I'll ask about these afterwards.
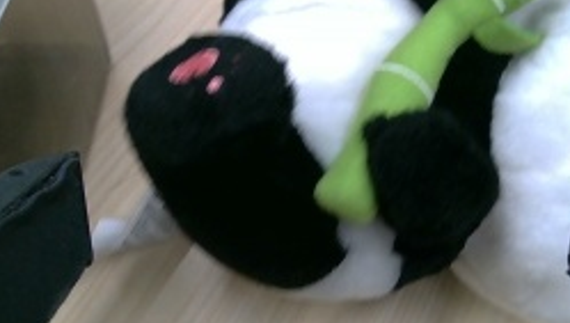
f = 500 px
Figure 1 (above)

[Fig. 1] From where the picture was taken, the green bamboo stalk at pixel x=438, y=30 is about 16.0 centimeters away.
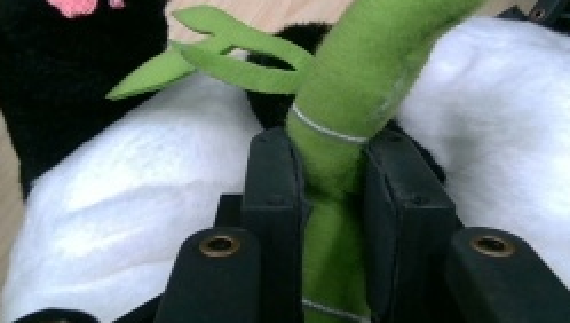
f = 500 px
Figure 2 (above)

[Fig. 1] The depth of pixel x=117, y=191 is 25.6 centimeters.
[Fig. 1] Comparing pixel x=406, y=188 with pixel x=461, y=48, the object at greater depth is pixel x=461, y=48.
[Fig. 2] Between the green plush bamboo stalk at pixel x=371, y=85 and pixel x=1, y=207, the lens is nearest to the green plush bamboo stalk at pixel x=371, y=85.
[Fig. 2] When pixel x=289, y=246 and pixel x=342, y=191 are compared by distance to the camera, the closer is pixel x=289, y=246.
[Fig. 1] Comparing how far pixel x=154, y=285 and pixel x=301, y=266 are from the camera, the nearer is pixel x=301, y=266.
